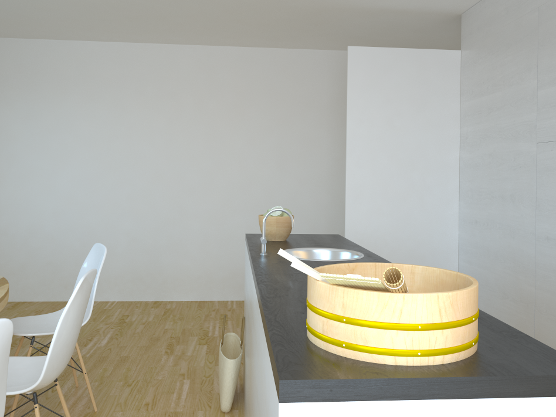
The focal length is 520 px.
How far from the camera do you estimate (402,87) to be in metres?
4.24

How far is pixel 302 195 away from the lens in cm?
559

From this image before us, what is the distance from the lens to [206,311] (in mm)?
5139

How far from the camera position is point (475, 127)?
4.02 metres

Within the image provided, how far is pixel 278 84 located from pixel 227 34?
0.80 metres

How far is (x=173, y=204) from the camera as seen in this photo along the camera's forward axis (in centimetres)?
547

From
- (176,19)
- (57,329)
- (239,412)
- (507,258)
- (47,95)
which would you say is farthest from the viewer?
(47,95)

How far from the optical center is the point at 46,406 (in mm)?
3006

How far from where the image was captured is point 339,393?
943 millimetres

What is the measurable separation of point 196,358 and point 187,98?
278 cm

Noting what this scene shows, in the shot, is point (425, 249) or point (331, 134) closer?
point (425, 249)

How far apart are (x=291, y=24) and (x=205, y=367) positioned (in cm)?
299

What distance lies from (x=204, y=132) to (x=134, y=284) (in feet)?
5.76

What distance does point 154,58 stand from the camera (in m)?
5.36

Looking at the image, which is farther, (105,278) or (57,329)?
(105,278)

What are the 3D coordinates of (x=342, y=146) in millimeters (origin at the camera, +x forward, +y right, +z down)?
(5593, 702, -668)

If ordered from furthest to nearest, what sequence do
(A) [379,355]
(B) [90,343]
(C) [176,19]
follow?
(C) [176,19]
(B) [90,343]
(A) [379,355]

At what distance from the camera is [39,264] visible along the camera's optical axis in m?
5.39

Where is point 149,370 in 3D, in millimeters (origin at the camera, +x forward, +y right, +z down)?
(3560, -859, 1086)

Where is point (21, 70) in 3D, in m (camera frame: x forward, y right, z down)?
(5.26, -2.63, -1.42)

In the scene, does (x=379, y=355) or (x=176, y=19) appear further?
(x=176, y=19)

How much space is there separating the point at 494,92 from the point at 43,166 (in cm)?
432

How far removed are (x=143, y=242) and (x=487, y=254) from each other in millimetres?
3358
